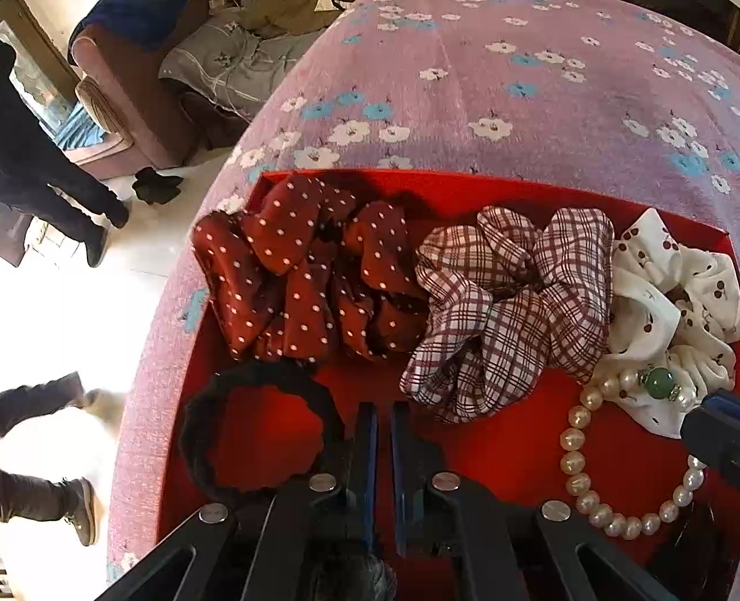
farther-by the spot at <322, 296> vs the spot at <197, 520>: 6.2 cm.
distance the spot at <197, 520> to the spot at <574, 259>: 13.5 cm.
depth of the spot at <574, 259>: 10.7 cm.
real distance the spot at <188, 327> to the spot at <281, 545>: 13.7 cm.
